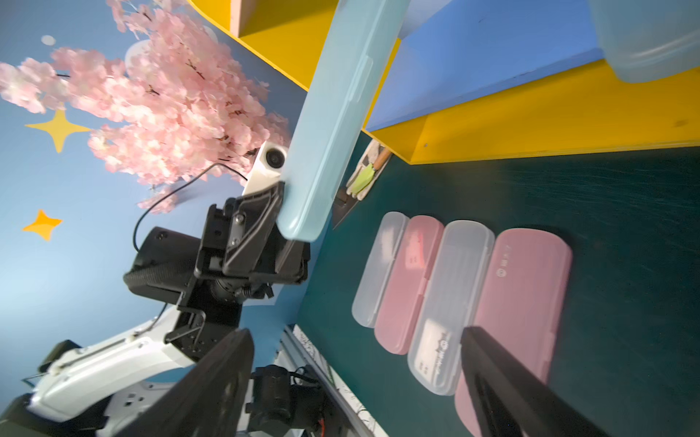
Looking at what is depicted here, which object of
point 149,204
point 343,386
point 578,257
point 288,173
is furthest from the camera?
point 149,204

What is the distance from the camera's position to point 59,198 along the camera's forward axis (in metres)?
0.556

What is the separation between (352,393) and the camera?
0.435 m

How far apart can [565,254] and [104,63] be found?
703mm

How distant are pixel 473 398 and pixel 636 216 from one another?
0.928 feet

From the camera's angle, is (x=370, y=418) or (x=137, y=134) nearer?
(x=370, y=418)

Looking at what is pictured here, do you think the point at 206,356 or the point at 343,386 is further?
the point at 343,386

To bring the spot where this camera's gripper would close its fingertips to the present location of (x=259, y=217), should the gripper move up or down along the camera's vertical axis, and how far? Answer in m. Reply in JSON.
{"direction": "up", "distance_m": 0.041}

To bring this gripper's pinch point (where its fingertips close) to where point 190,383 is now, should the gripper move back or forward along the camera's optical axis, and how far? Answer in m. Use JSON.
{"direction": "back", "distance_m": 0.028}

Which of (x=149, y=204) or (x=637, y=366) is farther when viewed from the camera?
(x=149, y=204)

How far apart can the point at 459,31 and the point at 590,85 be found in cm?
17.6

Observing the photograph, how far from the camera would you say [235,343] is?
3.32 inches

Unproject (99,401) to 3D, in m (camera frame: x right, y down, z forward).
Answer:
(-0.339, 0.249, 0.332)

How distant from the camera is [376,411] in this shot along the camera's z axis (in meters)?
0.379

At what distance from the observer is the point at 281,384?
1.459 feet

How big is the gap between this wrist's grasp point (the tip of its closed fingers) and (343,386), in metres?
0.451

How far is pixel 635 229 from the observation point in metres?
0.230

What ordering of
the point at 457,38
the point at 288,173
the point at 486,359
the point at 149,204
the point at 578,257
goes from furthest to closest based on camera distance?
the point at 149,204 → the point at 457,38 → the point at 578,257 → the point at 288,173 → the point at 486,359

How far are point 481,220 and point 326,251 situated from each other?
47.1 cm

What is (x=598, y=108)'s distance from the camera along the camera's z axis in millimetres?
289

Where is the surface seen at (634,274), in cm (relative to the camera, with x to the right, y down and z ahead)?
(25.6, 5.9, 22.0)

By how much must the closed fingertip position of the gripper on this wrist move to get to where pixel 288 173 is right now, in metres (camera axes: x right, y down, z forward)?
(-0.053, -0.074, 0.096)

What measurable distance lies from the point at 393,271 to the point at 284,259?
0.909ft

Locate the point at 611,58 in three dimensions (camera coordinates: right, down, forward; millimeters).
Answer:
(170, -88, 158)

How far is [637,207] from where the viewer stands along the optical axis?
23.5cm

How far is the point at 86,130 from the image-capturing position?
22.82 inches

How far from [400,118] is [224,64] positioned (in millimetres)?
417
